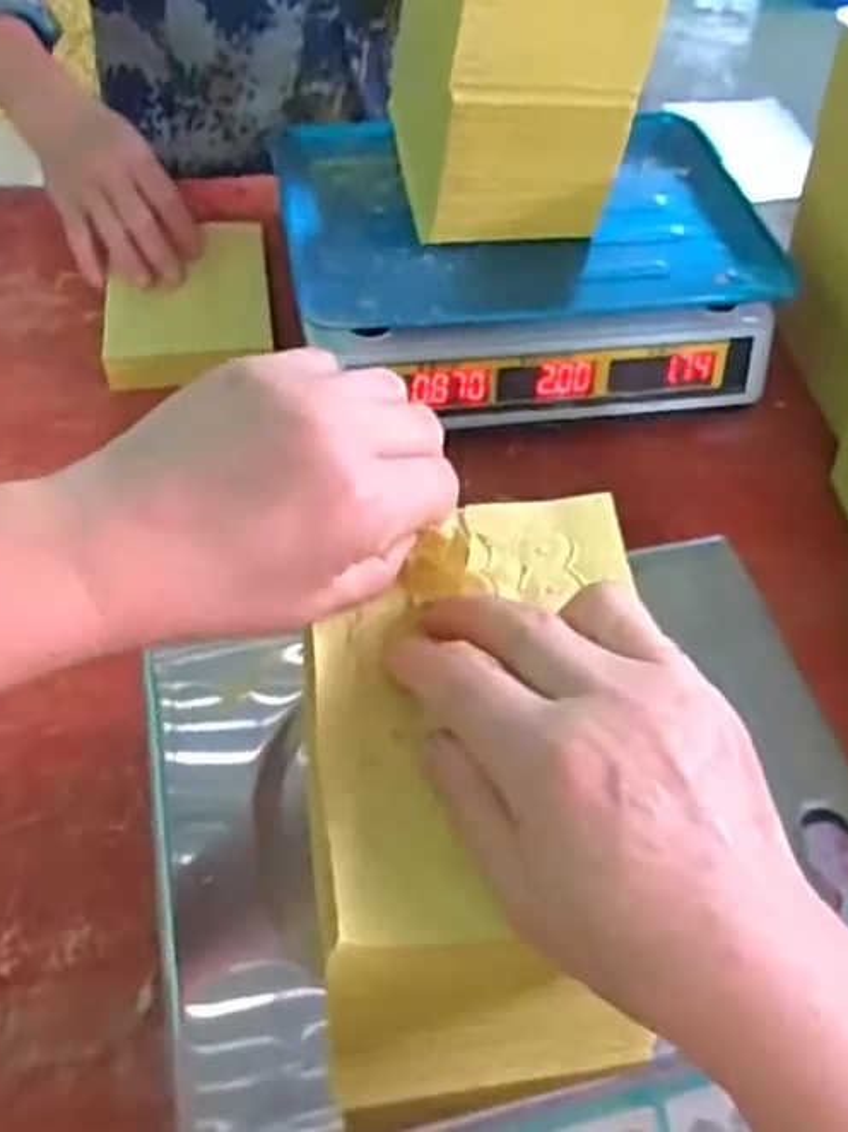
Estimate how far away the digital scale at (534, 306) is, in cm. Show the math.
Endpoints: (289, 278), (792, 262)
Actual size ≈ 37.2 cm
Apparent size = √((792 − 289)² + (278 − 262)²) = 503 px
Focal length ≈ 980 px
Distance = focal length × actual size ÷ apparent size = 980 × 37.2 ÷ 503 = 72.5 cm
